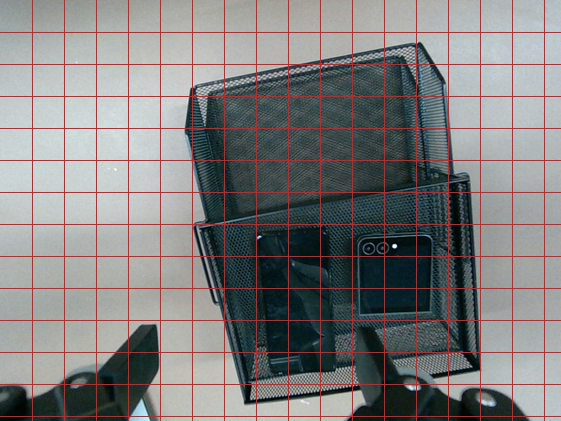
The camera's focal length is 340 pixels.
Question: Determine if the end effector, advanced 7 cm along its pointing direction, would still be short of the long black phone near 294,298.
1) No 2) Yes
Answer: 2

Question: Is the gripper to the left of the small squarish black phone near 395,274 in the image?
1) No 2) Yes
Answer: 2

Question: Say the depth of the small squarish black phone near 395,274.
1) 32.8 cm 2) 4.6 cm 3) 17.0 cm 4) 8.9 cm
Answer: 1

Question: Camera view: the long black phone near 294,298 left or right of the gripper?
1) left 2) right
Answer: 2

